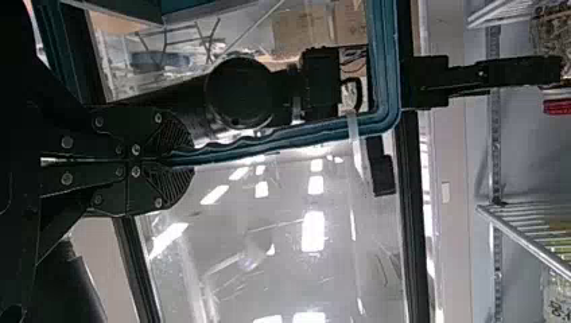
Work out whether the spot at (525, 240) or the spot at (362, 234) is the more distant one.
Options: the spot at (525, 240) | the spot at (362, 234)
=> the spot at (362, 234)
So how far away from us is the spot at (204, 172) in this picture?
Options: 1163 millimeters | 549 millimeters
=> 549 millimeters
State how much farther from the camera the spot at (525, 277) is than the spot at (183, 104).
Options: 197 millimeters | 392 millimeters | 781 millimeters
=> 197 millimeters
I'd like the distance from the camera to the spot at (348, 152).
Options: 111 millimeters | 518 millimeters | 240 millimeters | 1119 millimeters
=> 518 millimeters
